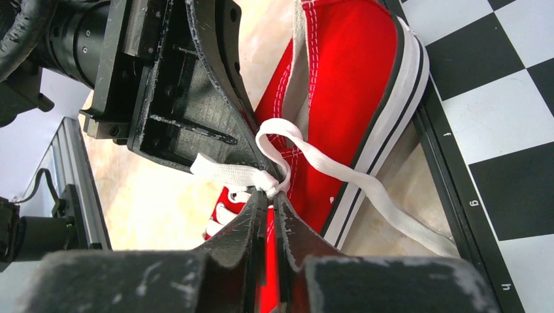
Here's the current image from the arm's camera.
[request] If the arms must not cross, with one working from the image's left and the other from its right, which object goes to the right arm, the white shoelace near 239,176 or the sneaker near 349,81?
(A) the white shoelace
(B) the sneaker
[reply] B
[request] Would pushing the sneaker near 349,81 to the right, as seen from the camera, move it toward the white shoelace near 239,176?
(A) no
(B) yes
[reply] A
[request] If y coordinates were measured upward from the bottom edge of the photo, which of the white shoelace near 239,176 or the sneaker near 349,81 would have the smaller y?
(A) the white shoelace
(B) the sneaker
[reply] A
